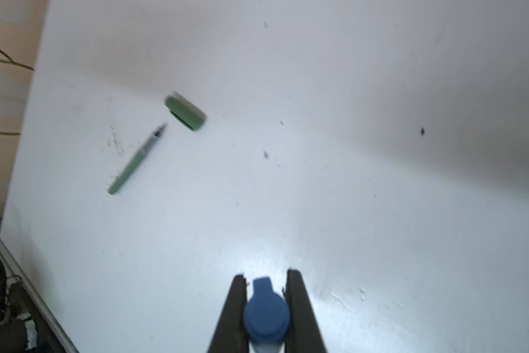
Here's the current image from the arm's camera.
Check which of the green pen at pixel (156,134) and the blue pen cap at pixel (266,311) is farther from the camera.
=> The green pen, it's more distant.
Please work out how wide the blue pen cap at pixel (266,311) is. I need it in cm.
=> 1.2 cm wide.
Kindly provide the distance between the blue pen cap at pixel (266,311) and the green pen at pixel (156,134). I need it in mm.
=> Estimated: 274 mm.
